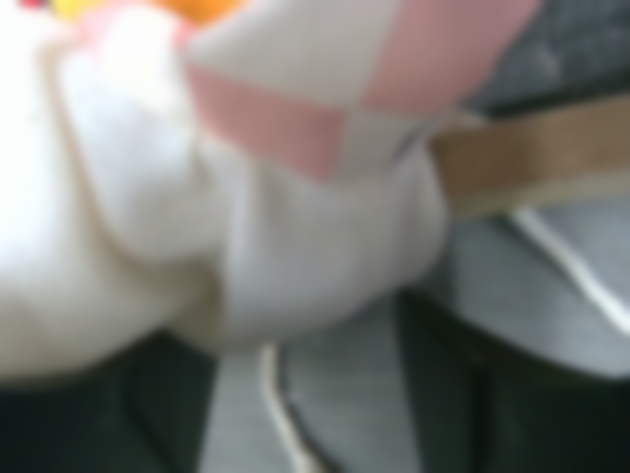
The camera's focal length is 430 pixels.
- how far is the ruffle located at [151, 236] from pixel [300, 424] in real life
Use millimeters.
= 127
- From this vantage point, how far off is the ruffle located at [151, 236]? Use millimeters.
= 64
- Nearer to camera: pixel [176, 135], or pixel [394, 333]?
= pixel [176, 135]
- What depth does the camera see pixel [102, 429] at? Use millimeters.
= 64
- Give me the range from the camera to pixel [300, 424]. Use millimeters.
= 167
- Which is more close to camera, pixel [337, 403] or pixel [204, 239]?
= pixel [204, 239]
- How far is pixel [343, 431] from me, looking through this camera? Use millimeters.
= 161
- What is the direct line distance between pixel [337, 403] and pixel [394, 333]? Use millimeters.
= 36
